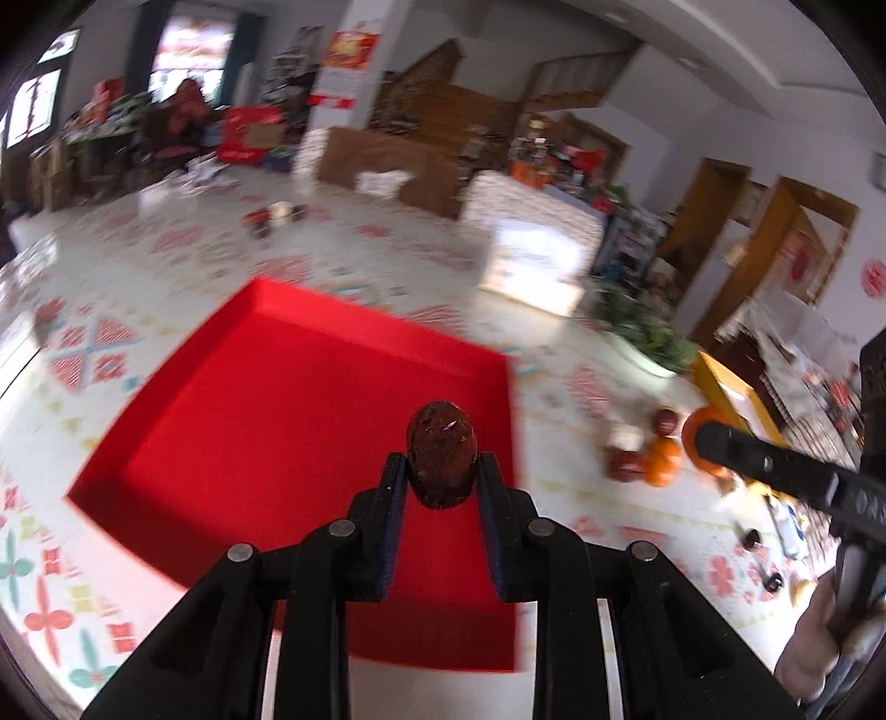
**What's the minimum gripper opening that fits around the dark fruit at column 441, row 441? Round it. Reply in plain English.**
To fit around the dark fruit at column 441, row 441, the fingers should spread 1 in.

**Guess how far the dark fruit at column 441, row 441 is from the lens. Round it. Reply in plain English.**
By my estimate, the dark fruit at column 441, row 441 is 5 in from the camera.

